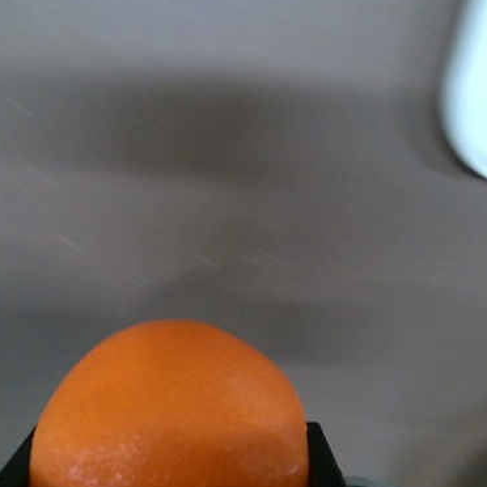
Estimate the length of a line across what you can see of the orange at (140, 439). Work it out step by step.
Physical span ~ 6.7 cm
Edge pixels: (33, 439), (305, 439)
Span in pixels = 305 - 33 = 272 px
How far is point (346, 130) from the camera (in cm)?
18.8
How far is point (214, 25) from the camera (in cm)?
17.2
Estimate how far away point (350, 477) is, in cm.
26.5
